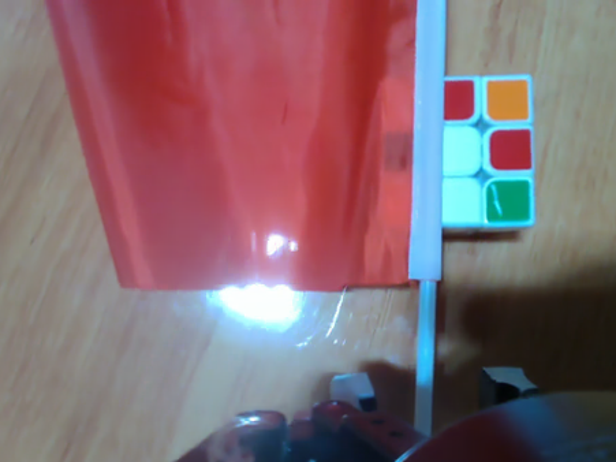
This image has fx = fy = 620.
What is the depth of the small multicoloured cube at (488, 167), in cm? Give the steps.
Actual size ≈ 5.5 cm
Opposite edges: (488, 77), (488, 228)
Size in pixels = 228 - 77 = 151 px
Distance from the camera = focal length * actual size / size in pixels = 620 * 5.5 / 151 = 22.6 cm
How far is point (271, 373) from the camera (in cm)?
27.6
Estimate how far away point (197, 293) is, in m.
0.281
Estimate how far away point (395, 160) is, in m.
0.223
